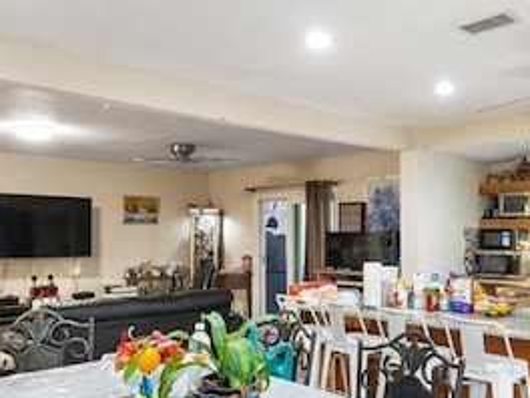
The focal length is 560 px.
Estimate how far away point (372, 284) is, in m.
3.785
